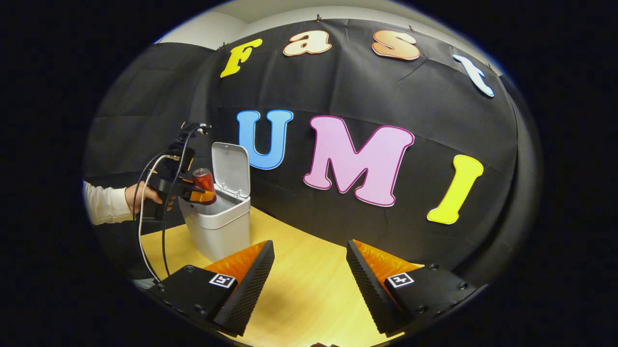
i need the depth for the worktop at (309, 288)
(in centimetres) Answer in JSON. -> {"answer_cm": 43.6}
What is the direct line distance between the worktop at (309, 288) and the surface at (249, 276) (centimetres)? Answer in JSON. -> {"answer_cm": 53.4}
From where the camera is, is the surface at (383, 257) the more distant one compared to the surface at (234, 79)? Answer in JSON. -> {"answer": false}
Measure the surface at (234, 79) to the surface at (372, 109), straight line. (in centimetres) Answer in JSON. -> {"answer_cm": 76.4}
